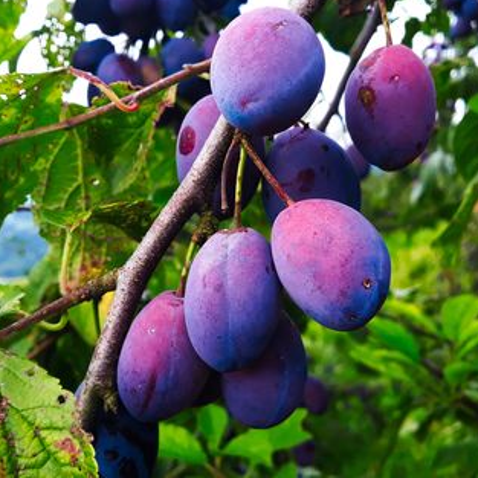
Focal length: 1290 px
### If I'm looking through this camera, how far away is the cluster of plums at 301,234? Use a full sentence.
The estimated depth of the cluster of plums at 301,234 from the camera is 344 mm.

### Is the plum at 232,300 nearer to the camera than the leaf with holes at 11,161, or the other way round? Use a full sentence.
Of the leaf with holes at 11,161 and the plum at 232,300, the shallower in depth is the plum.

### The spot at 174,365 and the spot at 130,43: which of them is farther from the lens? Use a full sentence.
Of the spot at 174,365 and the spot at 130,43, the more remote from the camera is the spot at 130,43.

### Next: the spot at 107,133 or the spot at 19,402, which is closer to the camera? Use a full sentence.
Looking at the spot at 107,133 and the spot at 19,402, the camera sits closer to the spot at 19,402.

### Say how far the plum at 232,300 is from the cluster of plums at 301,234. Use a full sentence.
distance from the plum at 232,300 to the cluster of plums at 301,234 is roughly 26 mm

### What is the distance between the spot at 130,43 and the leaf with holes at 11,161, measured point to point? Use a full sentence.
The vector from the spot at 130,43 to the leaf with holes at 11,161 has a length of 159 mm.

